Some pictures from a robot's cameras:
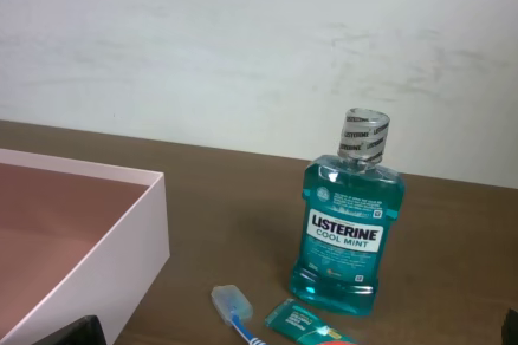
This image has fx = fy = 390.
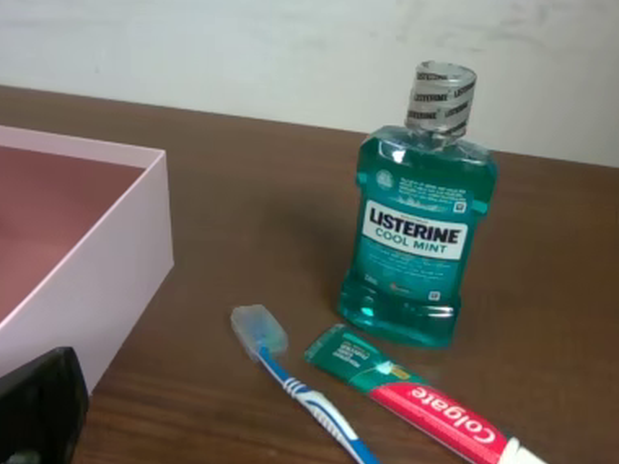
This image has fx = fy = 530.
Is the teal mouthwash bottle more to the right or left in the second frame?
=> right
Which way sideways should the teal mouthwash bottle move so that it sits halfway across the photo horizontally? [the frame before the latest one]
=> left
